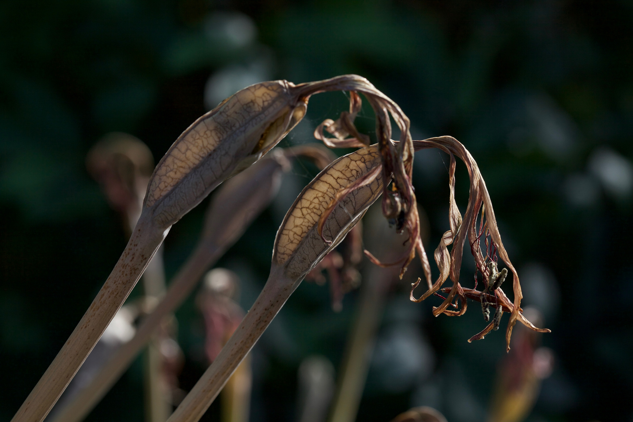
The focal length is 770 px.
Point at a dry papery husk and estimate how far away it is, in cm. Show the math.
Position in the image: (458, 240)
Opposite edges: (447, 136), (508, 348)
Size in pixels = √((508 − 447)² + (348 − 136)²) = 221 px
Actual size ≈ 4.6 cm
Depth = focal length × actual size ÷ size in pixels = 770 × 4.6 ÷ 221 = 16.0 cm
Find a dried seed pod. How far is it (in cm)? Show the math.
Position in the image: (222, 146)
Opposite edges: (145, 207), (293, 85)
Size in pixels = √((293 − 145)² + (207 − 85)²) = 192 px
Actual size ≈ 4.0 cm
Depth = focal length × actual size ÷ size in pixels = 770 × 4.0 ÷ 192 = 16.0 cm
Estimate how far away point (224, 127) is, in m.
0.160
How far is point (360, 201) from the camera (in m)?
0.161
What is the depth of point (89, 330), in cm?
15.6
